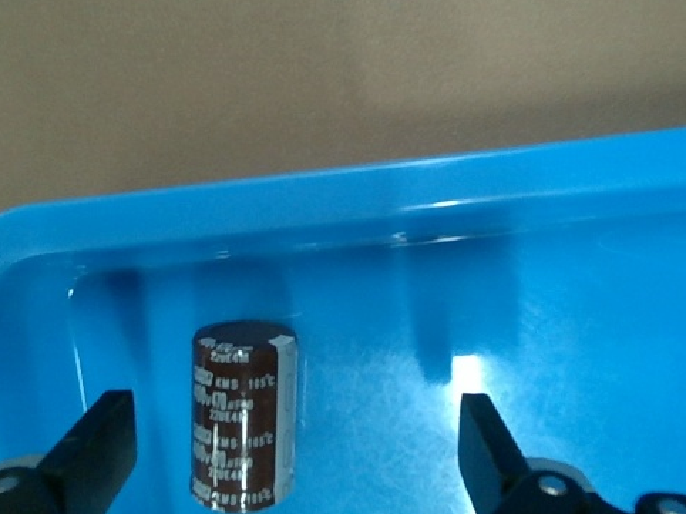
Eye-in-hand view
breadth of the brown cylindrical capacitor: 1.1in
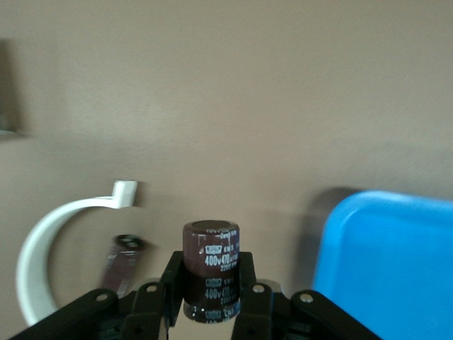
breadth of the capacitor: 1.1in
